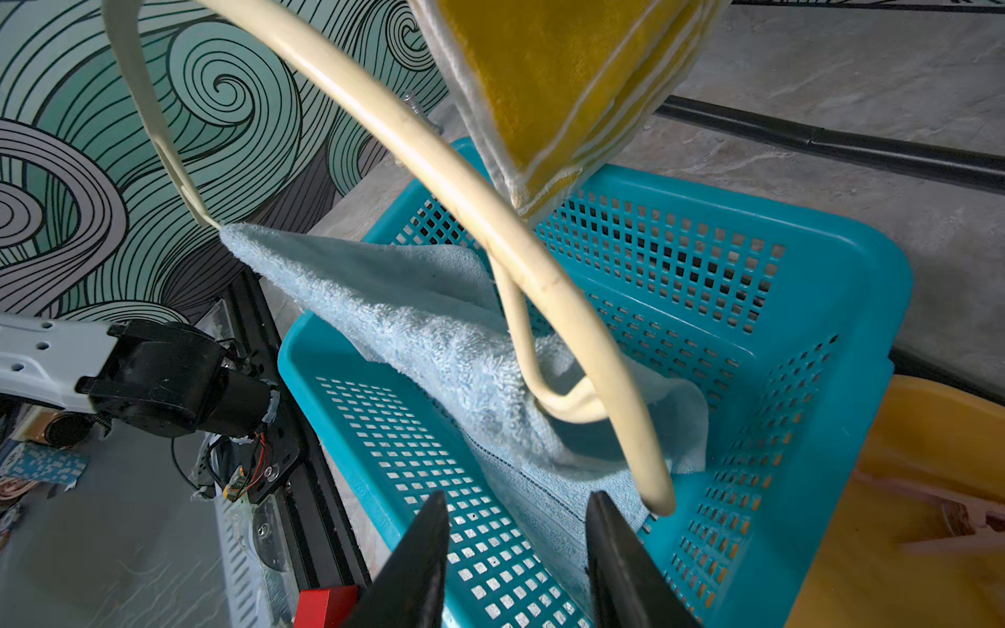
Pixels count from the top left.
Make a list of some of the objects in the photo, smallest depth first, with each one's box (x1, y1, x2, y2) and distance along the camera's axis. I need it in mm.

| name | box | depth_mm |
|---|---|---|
| yellow striped towel | [409, 0, 727, 226] | 140 |
| teal plastic basket | [280, 165, 911, 628] | 223 |

